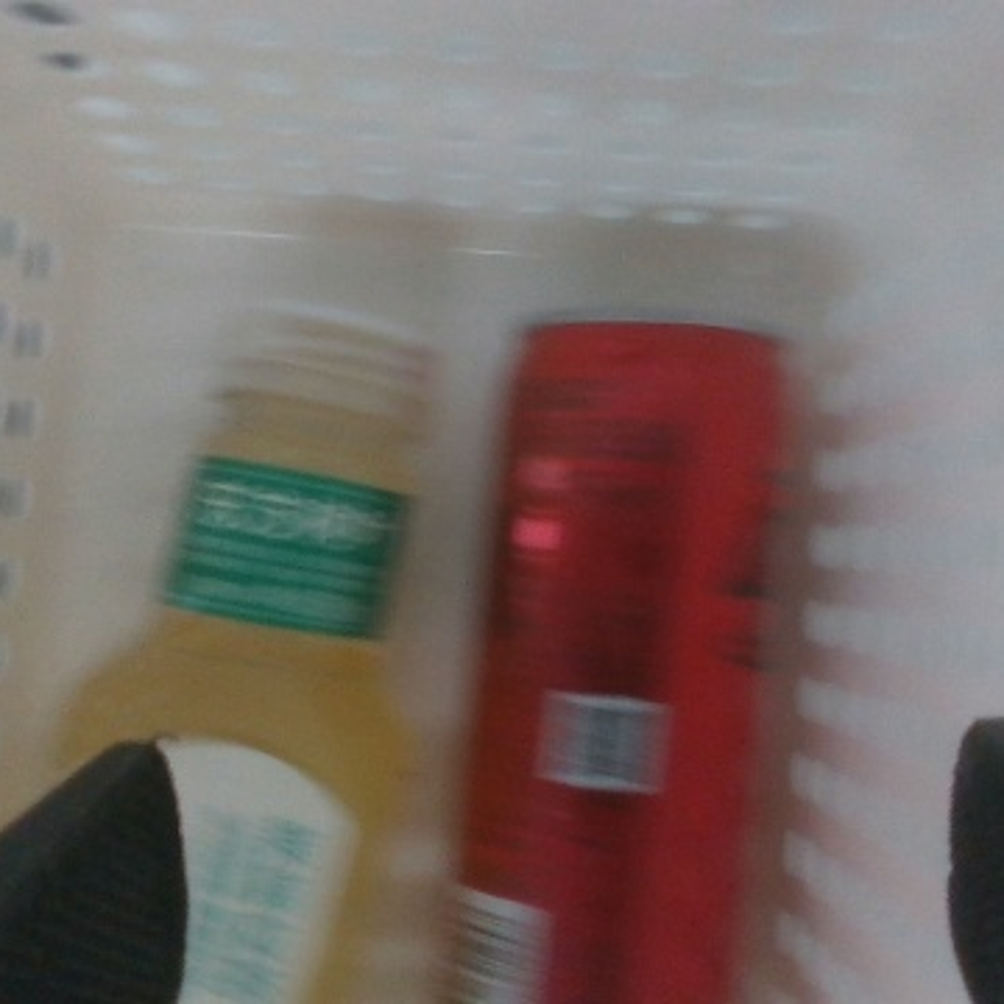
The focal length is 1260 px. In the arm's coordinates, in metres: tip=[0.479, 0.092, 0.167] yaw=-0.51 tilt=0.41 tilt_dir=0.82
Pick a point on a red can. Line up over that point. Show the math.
Red can: at (623, 614)
Where the gripper would land: (481, 684)
Offset right in the image ≈ 0.024 m
Offset up in the image ≈ 0.015 m
Image right, in the arm's axes = (cos(yaw), sin(yaw)) = (cos(-0.51), sin(-0.51)) = (0.873, -0.488)
Image up, in the arm's axes = (-sin(yaw), cos(yaw)) = (0.488, 0.873)
Move = offset right * image right + offset up * image up = 0.024 * (0.873, -0.488) + 0.015 * (0.488, 0.873) = (0.028, 0.001) m
New position = tip + move = (0.479, 0.092) + (0.028, 0.001) = (0.507, 0.093) m
Length of the move = sqrt(0.028^2 + 0.001^2) = 0.028 m
Lined up before moving (within 0.02 m)? 0.028 >= 0.02, so no
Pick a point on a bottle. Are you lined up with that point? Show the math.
Bottle: at (246, 681)
Where the gripper would land: (481, 684)
Offset right in the image ≈ -0.043 m
Offset up in the image ≈ 0.006 m
Image right, in the arm's axes = (cos(yaw), sin(yaw)) = (cos(-0.51), sin(-0.51)) = (0.873, -0.488)
Image up, in the arm's axes = (-sin(yaw), cos(yaw)) = (0.488, 0.873)
Move = offset right * image right + offset up * image up = -0.043 * (0.873, -0.488) + 0.006 * (0.488, 0.873) = (-0.035, 0.026) m
New position = tip + move = (0.479, 0.092) + (-0.035, 0.026) = (0.444, 0.118) m
Length of the move = sqrt((-0.035)^2 + 0.026^2) = 0.044 m
Lined up (within 0.02 m)? 0.044 >= 0.02, so no
